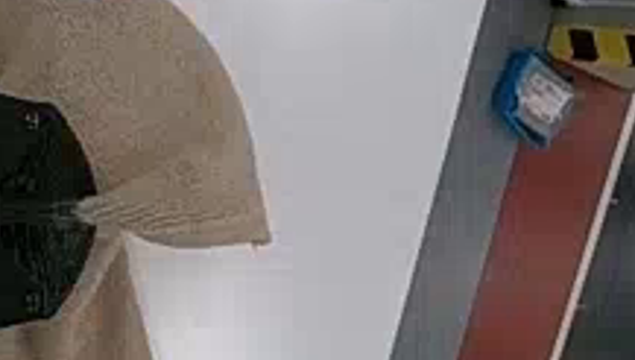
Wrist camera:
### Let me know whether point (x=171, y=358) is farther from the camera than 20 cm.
Yes.

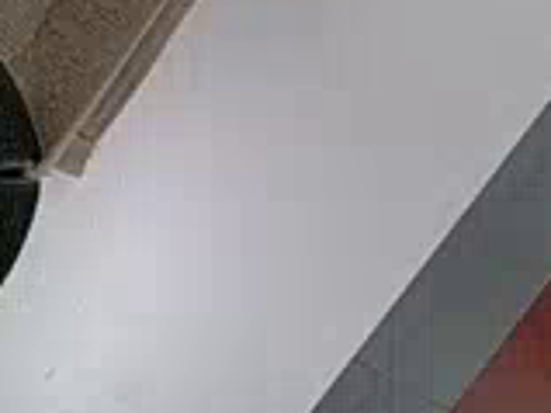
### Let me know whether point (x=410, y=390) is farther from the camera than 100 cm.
Yes.

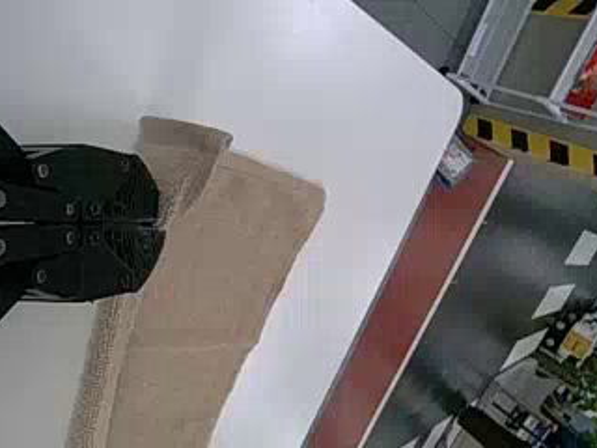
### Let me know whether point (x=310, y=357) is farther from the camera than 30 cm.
Yes.

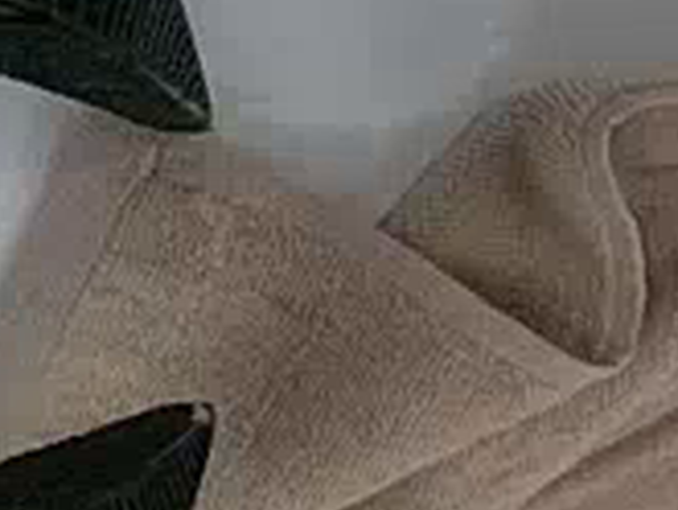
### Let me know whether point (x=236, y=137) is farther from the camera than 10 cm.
Yes.

